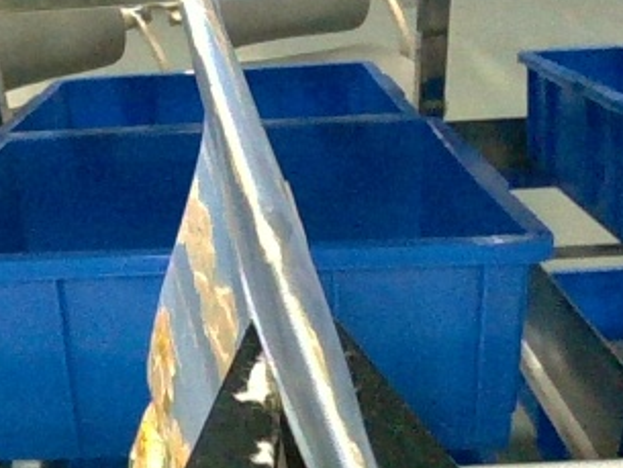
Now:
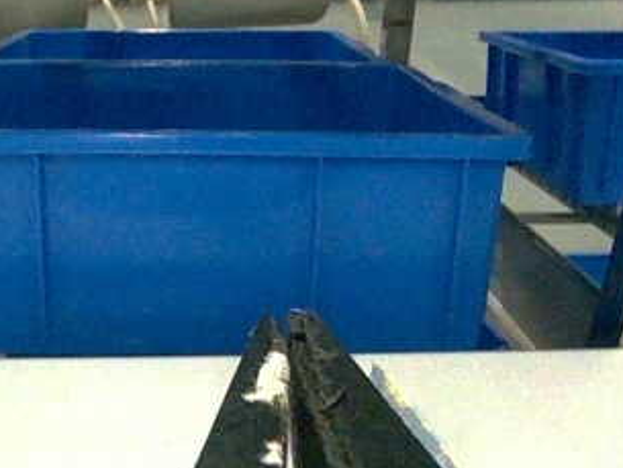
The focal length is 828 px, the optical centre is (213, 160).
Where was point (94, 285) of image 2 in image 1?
[121, 395]
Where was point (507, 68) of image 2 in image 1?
[547, 95]
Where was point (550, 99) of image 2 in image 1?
[590, 133]
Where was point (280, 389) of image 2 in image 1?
on the gripper
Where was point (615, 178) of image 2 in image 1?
out of view
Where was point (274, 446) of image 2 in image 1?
on the gripper
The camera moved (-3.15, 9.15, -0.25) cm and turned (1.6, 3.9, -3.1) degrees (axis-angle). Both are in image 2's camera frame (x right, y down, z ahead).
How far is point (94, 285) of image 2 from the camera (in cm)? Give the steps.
In image 1: (121, 395)
Lens distortion: small
Corrected for the turn = (121, 395) rotated by (-1.6, -3.9, 3.1) degrees = (49, 416)
Parallax in y = 416 - 285 = 131 px
Pixels from centre = 416 - 160 = 256 px
Depth = (focal length * move down - pixels from centre * move ahead) / parallax = (828 * 9.15 - 256 * (-0.25)) / 131 = (7576.2 - (-64)) / 131 = 7640.2 / 131 = 58.3 cm
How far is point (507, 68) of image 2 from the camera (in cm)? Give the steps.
In image 1: (547, 95)
Lens distortion: small
Corrected for the turn = (547, 95) rotated by (-1.6, -3.9, 3.1) degrees = (485, 136)
Parallax in y = 136 - 68 = 68 px
Pixels from centre = 136 - 160 = -24 px
Depth = (focal length * move down - pixels from centre * move ahead) / parallax = (828 * 9.15 - (-24) * (-0.25)) / 68 = (7576.2 - 6) / 68 = 7570.2 / 68 = 111.3 cm
